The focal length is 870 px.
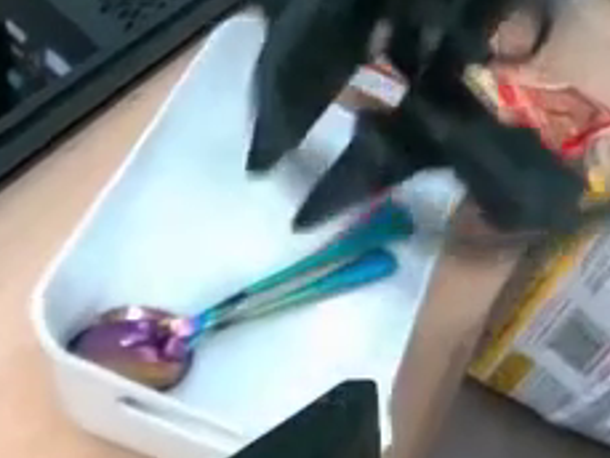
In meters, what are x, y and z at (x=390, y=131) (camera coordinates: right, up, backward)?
(0.031, 0.034, -0.307)

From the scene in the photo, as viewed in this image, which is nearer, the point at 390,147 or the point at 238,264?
the point at 390,147

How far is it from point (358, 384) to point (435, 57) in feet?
0.708

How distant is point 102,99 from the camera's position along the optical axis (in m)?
0.463

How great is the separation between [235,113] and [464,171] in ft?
0.661

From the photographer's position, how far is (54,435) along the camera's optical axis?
379 millimetres

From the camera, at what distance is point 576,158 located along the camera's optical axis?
0.475 metres

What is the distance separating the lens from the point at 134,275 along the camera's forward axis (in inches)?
16.58

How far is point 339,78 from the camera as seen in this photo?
0.361 m

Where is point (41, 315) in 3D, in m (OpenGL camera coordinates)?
(-0.091, -0.031, -0.324)

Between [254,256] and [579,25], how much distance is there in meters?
0.336

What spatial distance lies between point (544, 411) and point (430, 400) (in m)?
0.058

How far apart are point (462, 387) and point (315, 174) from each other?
0.138 metres

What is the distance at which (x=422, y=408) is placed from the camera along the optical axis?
425 mm

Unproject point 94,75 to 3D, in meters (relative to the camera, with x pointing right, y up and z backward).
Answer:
(-0.104, 0.078, -0.467)

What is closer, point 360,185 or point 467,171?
point 467,171

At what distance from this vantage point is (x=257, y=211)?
457 mm

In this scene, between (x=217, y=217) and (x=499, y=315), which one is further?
(x=217, y=217)

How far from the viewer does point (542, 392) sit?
408 mm

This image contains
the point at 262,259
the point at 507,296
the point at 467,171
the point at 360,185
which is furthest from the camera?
the point at 262,259

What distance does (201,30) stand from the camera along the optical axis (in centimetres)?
51.4

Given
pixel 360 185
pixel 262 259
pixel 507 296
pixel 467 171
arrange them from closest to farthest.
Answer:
pixel 467 171 < pixel 360 185 < pixel 507 296 < pixel 262 259

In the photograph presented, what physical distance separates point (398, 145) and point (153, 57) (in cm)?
22.2
